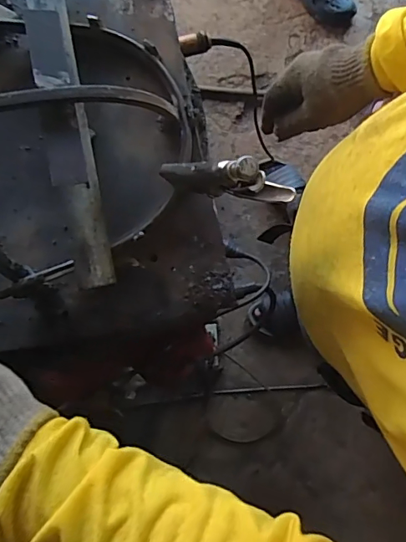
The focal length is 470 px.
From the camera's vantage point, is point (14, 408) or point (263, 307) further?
point (263, 307)

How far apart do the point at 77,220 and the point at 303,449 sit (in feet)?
3.44

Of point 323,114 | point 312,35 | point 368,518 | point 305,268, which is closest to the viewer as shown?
point 305,268

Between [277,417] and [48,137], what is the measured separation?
106.9 centimetres

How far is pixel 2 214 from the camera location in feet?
1.53

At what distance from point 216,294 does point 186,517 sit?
0.20 metres

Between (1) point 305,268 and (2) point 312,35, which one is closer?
(1) point 305,268

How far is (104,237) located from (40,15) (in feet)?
0.59

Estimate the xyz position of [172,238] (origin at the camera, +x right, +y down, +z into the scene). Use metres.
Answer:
(-0.027, -0.032, 0.452)

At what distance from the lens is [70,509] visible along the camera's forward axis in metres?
0.27

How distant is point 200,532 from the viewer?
0.901 feet

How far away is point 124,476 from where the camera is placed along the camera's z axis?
0.29 meters

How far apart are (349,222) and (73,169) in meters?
0.21

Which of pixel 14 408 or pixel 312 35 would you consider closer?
pixel 14 408

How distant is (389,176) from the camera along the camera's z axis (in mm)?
273

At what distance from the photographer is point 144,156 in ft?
1.51

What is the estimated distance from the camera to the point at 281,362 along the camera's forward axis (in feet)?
4.17

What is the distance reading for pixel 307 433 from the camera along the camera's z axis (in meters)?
1.26

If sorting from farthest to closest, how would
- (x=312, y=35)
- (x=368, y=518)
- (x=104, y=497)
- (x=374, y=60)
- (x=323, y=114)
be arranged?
(x=312, y=35)
(x=368, y=518)
(x=323, y=114)
(x=374, y=60)
(x=104, y=497)

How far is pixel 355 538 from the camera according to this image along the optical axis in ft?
3.82

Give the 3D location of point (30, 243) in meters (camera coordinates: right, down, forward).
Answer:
(-0.161, -0.028, 0.467)

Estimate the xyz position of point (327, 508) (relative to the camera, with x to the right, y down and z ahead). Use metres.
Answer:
(0.318, 0.592, 1.208)
